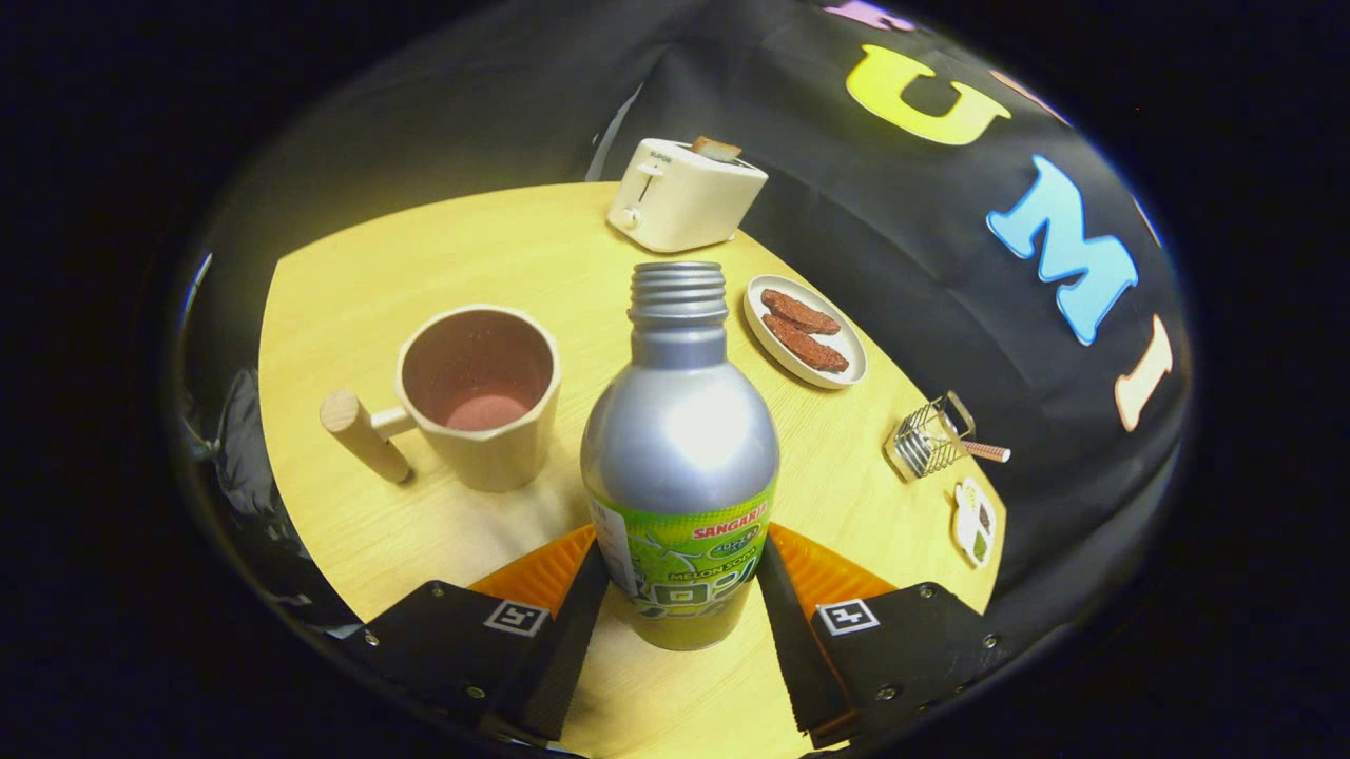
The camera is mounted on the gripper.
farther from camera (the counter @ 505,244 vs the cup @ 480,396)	the counter
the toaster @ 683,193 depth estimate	13.3 inches
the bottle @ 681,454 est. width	2.1 inches
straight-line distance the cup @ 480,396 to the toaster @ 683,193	13.0 inches
